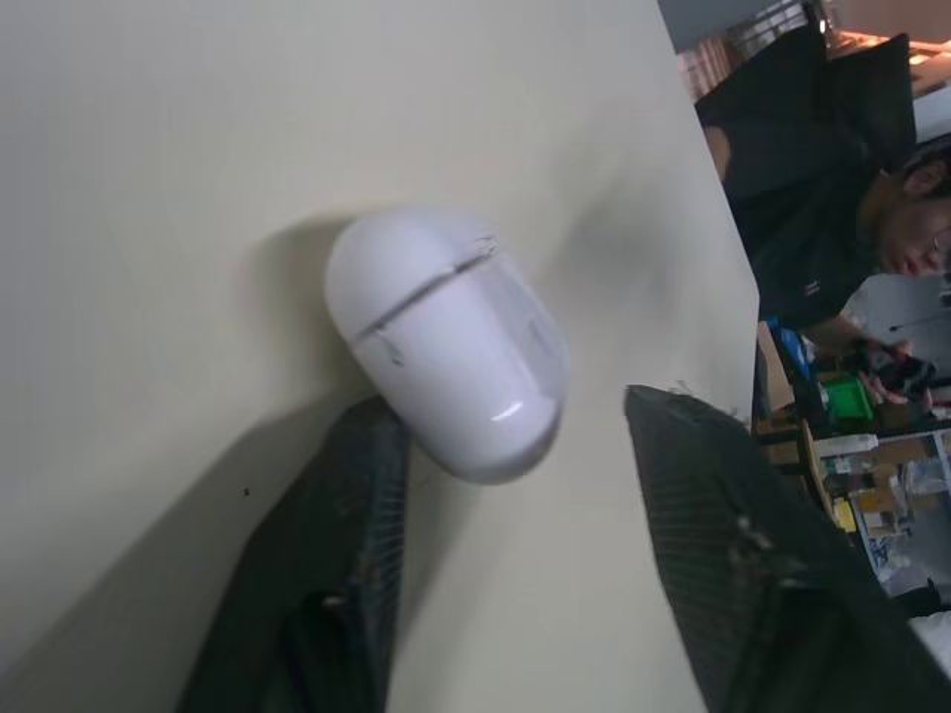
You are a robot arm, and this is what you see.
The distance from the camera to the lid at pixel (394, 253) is 0.076 meters.
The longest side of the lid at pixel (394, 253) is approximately 0.022 meters.
